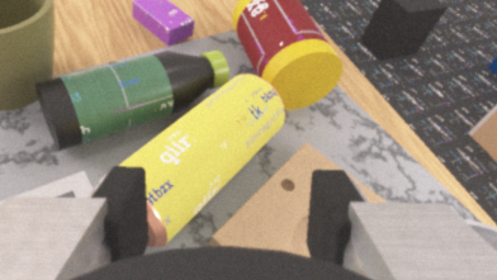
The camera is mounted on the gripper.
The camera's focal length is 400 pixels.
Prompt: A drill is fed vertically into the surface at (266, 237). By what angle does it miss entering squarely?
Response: around 0°

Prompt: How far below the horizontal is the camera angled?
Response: around 50°

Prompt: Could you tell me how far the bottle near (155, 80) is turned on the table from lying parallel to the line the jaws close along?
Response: around 33°

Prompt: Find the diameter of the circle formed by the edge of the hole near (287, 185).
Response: around 0.01 metres

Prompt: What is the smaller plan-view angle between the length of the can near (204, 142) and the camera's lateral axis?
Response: around 54°

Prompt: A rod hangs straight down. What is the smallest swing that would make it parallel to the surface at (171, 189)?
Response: around 59°

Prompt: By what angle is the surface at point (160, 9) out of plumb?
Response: around 90°

